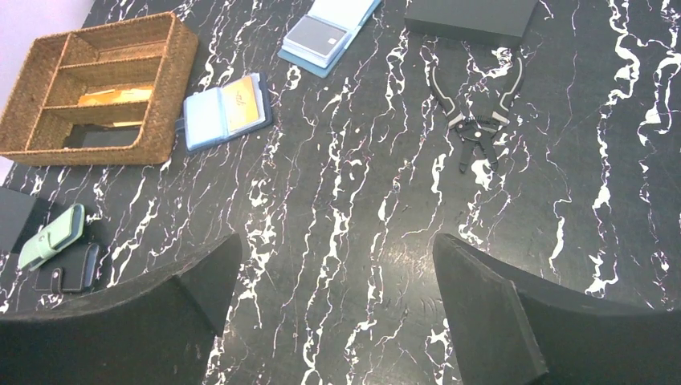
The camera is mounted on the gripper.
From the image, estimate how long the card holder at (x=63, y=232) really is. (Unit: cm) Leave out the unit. 12.5
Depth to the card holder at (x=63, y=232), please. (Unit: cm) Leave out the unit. 54.3
